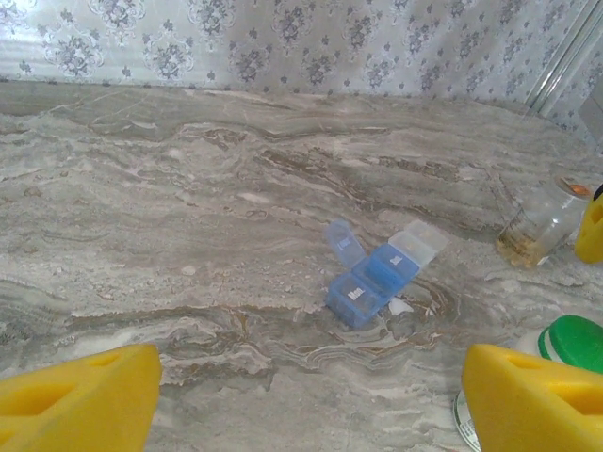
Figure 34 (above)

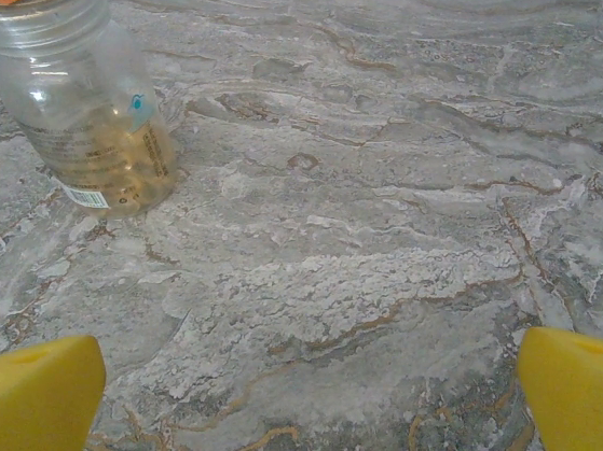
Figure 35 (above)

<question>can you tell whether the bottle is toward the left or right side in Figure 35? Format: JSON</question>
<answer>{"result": "left"}</answer>
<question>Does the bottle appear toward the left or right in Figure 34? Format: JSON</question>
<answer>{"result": "right"}</answer>
